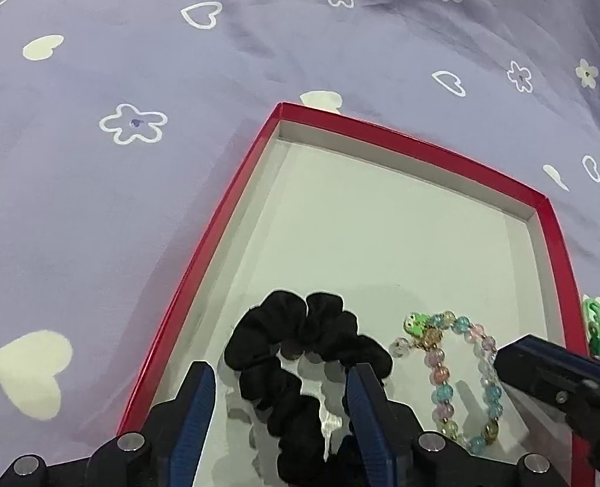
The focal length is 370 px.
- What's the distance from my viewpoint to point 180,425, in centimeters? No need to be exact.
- 8 cm or so.
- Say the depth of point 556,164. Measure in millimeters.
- Its depth is about 316 mm.
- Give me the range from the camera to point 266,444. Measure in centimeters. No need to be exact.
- Maybe 13 cm.
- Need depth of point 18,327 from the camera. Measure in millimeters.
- 119 mm from the camera.
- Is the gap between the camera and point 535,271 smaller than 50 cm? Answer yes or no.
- Yes
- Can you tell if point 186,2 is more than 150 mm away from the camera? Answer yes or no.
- Yes
